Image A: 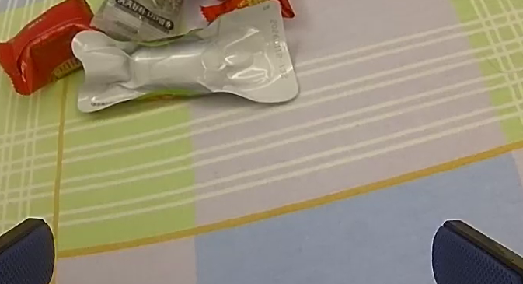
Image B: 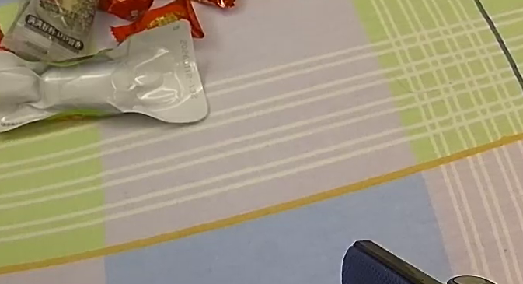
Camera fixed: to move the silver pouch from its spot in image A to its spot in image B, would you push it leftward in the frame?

Yes

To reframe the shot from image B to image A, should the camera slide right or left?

Left

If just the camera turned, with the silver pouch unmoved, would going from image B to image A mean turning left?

Yes

